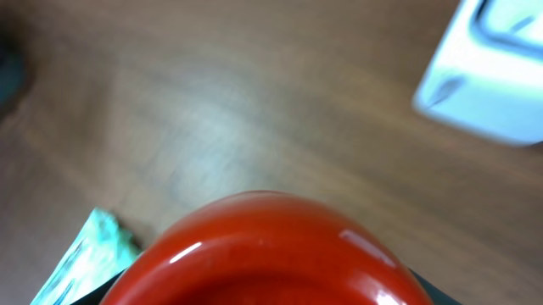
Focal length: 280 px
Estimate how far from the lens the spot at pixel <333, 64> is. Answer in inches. 10.4 in
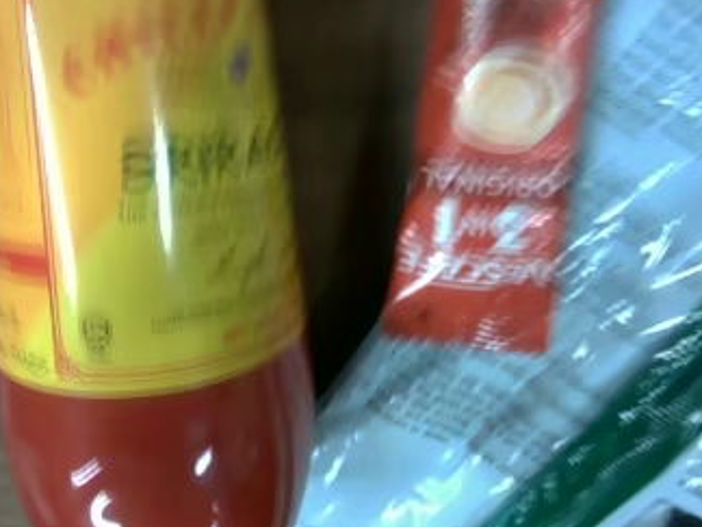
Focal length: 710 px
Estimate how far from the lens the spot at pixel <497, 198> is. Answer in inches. 5.1 in
